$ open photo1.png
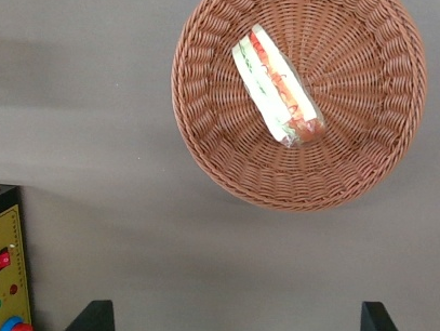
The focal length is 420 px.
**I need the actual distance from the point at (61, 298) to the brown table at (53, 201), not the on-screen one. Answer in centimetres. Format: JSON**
{"result_cm": 15.8}

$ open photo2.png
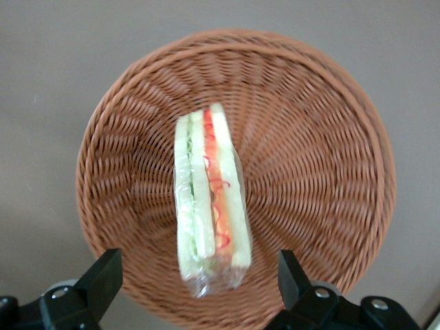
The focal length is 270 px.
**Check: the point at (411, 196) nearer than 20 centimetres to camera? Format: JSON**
{"result": false}

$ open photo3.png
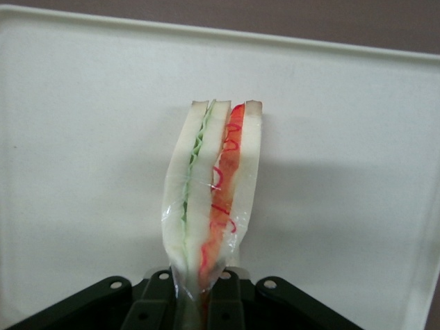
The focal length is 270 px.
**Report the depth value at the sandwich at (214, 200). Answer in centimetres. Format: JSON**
{"result_cm": 12.8}

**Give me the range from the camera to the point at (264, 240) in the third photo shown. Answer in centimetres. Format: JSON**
{"result_cm": 22.8}

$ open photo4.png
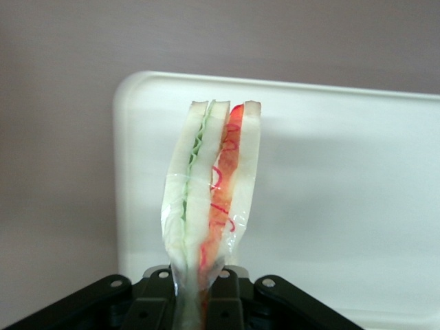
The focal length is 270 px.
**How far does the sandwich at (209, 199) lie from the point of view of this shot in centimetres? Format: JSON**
{"result_cm": 12.8}

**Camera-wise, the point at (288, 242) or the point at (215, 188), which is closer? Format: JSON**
{"result": "point at (215, 188)"}

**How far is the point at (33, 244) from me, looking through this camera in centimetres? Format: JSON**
{"result_cm": 29.6}

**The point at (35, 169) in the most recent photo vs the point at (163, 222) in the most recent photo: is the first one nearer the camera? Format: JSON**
{"result": false}

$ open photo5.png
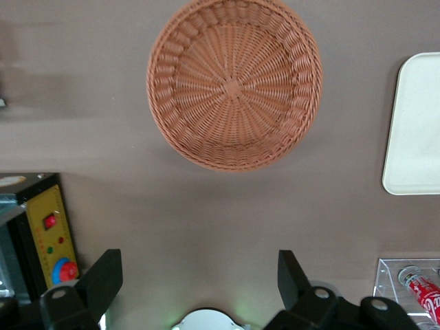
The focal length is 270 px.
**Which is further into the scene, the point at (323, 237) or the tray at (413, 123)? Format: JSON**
{"result": "point at (323, 237)"}

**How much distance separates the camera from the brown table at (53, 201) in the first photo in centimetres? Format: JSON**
{"result_cm": 62.5}

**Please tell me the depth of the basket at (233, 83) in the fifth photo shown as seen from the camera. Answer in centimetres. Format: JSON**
{"result_cm": 47.9}

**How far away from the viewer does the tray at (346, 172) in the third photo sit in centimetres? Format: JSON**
{"result_cm": 21.8}

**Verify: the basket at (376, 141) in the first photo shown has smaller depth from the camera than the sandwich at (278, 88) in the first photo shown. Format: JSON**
{"result": false}

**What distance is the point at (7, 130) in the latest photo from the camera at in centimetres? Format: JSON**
{"result_cm": 54.5}

